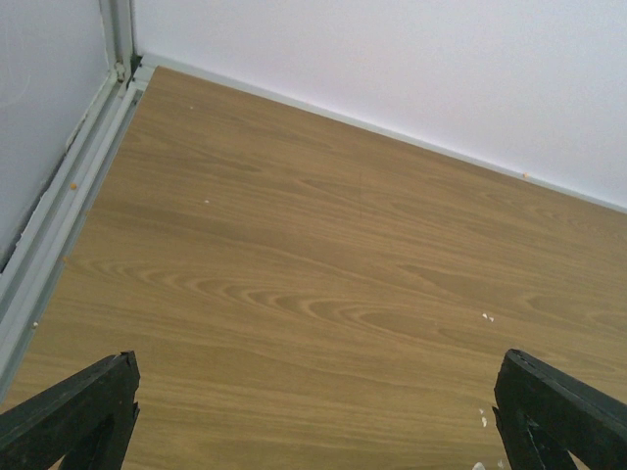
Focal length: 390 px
<question>Does the spot at (584, 92) fall at a range of less than 350 millimetres from the camera?</question>
<answer>Nope.</answer>
<question>Give me the depth of the spot at (506, 187).</question>
<answer>613 millimetres.</answer>
<question>In the actual world, the spot at (170, 418) is how far from the spot at (66, 430)?</question>
<answer>278 millimetres.</answer>
<question>what's the gap in depth from the spot at (170, 418) to the spot at (378, 362)</question>
<answer>83 millimetres.</answer>
